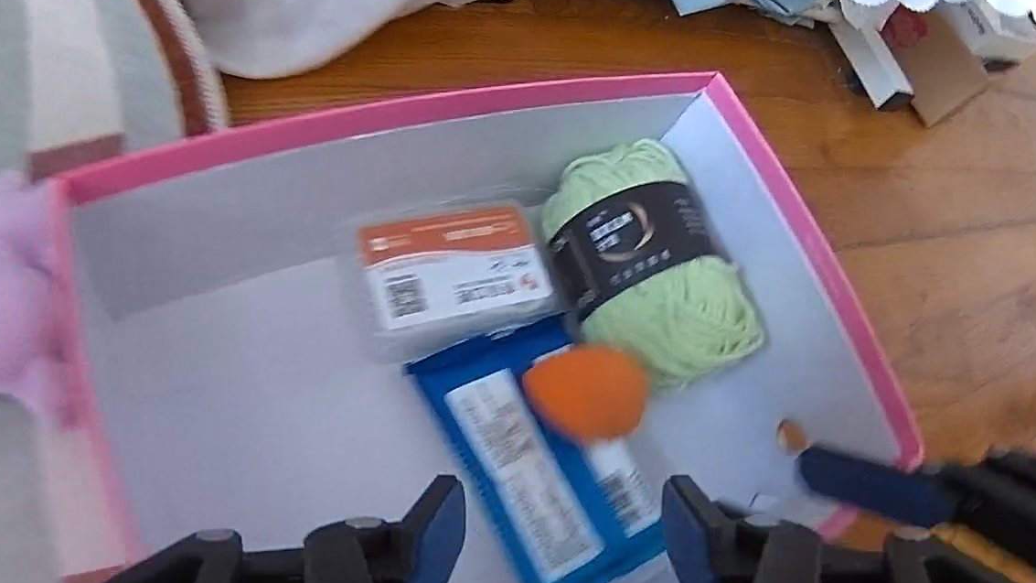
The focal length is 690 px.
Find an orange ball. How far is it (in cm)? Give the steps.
Position in the image: (589, 393)
Edge pixels: (550, 427), (631, 355)
Span in pixels = √((631 - 550)² + (427 - 355)²) = 108 px
Actual span ≈ 4.6 cm
Distance = focal length · actual span / span in pixels = 690 · 4.6 / 108 = 29.4 cm
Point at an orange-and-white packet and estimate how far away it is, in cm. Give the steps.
Position in the image: (450, 286)
Edge pixels: (435, 213), (473, 335)
Span in pixels = √((473 - 435)² + (335 - 213)²) = 128 px
Actual span ≈ 5.7 cm
Distance = focal length · actual span / span in pixels = 690 · 5.7 / 128 = 30.7 cm
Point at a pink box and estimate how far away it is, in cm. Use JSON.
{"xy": [852, 308], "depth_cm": 28.0}
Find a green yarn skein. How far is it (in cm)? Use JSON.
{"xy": [656, 272], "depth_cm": 29.2}
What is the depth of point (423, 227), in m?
0.293
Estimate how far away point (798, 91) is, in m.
0.522
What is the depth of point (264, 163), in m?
0.213
